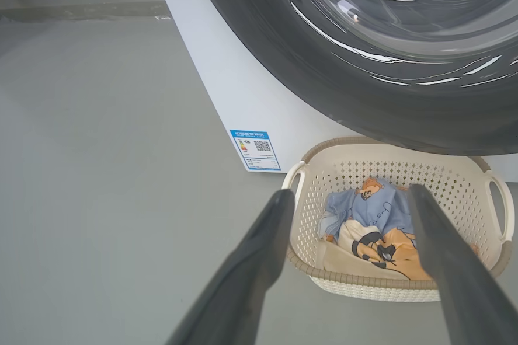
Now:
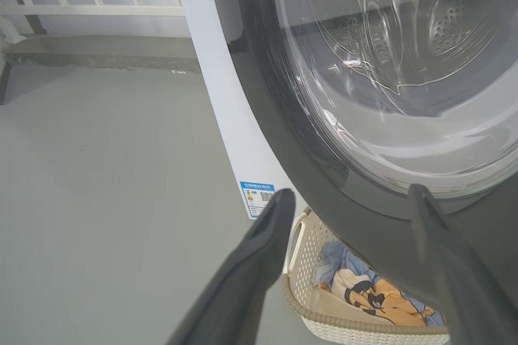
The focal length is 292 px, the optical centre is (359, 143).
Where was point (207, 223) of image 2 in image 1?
[204, 178]
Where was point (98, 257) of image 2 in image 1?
[93, 217]
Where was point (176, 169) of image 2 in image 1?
[168, 123]
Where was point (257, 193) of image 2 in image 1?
[250, 142]
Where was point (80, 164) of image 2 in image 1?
[67, 122]
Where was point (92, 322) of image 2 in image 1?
[91, 283]
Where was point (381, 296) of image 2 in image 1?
[391, 247]
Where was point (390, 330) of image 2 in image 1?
[403, 285]
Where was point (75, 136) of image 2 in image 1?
[60, 94]
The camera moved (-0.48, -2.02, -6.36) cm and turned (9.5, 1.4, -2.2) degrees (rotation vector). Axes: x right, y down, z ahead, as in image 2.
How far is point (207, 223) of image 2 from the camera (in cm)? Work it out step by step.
Same point in image 1: (204, 178)
Lens distortion: small
Corrected for the turn = (204, 178) rotated by (-9.5, -1.4, 2.2) degrees = (187, 223)
Disparity in x = 187 - 207 = -20 px
Pixels from centre = 187 - 359 = -172 px
Depth = (focal length × move right - pixels from centre × move ahead) / disparity = (292 × (-0.48) - (-172) × (-6.36)) / (-20) = (-140.16 - 1093.92) / (-20) = -1234.08 / (-20) = 61.7 cm
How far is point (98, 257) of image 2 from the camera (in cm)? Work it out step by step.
Same point in image 1: (93, 217)
Lens distortion: too large to triangulate
Depth by eye ≈ 53.0 cm
